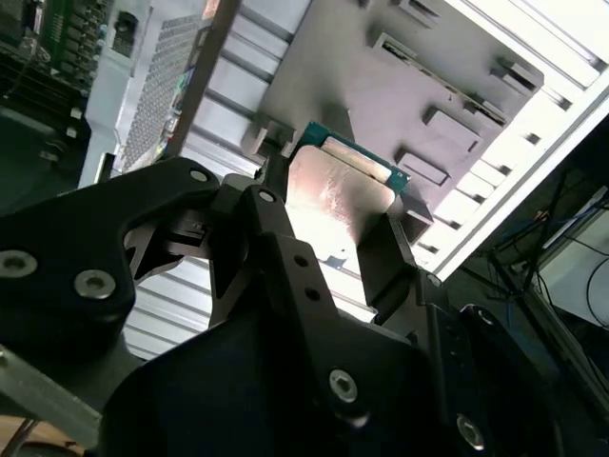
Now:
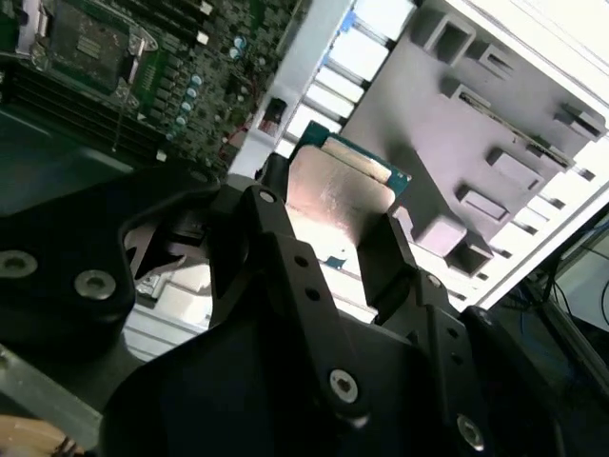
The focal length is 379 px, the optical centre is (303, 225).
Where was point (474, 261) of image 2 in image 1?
[416, 229]
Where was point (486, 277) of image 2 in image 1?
[436, 250]
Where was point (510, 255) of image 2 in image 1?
[459, 226]
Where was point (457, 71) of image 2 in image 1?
[381, 19]
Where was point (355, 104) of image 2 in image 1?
[279, 59]
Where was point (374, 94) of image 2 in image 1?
[299, 48]
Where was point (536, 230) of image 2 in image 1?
[483, 199]
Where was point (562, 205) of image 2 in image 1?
[509, 171]
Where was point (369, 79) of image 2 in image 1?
[292, 31]
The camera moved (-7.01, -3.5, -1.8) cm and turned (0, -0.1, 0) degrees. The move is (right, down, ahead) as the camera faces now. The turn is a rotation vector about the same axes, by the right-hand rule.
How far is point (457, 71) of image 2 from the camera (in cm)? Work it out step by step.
In image 1: (381, 19)
Lens distortion: small
Corrected for the turn = (381, 19) rotated by (0, 0.1, 0) degrees = (382, 19)
Shift in x = 382 - 457 = -75 px
Pixels from centre = 382 - 303 = 79 px
Depth = (focal length × move right - pixels from centre × move ahead) / shift = (379 × (-7.01) - 79 × (-1.8)) / (-75) = (-2656.79 - (-142.2)) / (-75) = -2514.59 / (-75) = 33.5 cm
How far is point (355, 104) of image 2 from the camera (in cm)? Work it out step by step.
In image 1: (279, 59)
Lens distortion: small
Corrected for the turn = (279, 59) rotated by (0, 0.1, 0) degrees = (280, 59)
Shift in x = 280 - 355 = -75 px
Pixels from centre = 280 - 303 = -23 px
Depth = (focal length × move right - pixels from centre × move ahead) / shift = (379 × (-7.01) - (-23) × (-1.8)) / (-75) = (-2656.79 - 41.4) / (-75) = -2698.19 / (-75) = 36.0 cm
